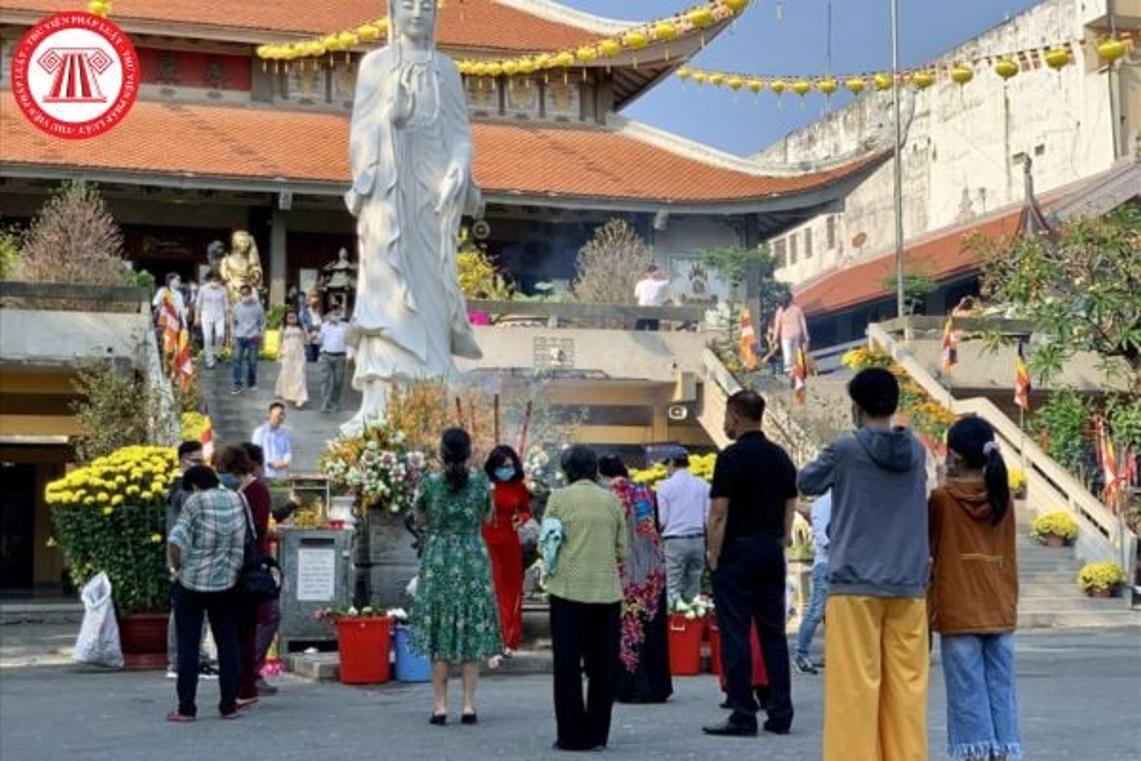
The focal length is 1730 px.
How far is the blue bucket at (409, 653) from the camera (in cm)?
1173.4
